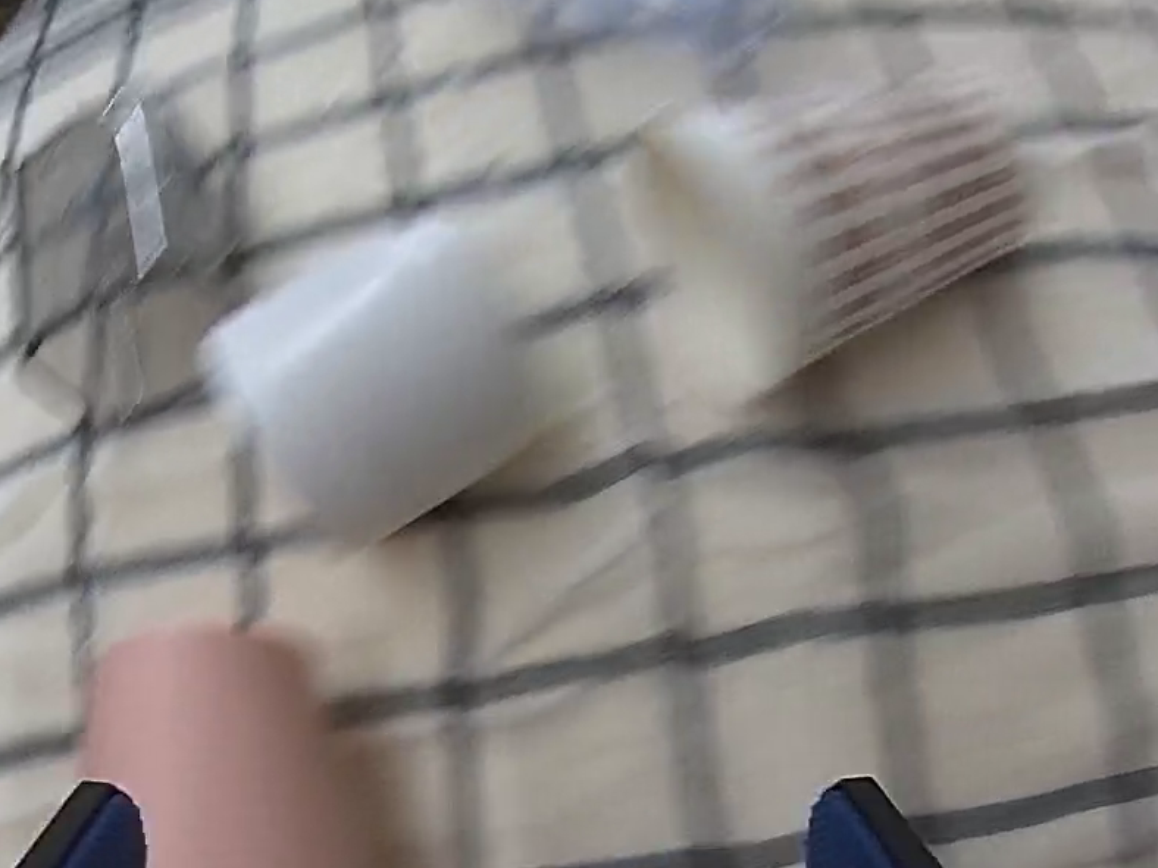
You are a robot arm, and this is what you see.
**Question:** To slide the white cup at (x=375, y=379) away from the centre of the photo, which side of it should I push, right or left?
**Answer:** right

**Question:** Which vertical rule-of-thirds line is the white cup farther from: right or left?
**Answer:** right

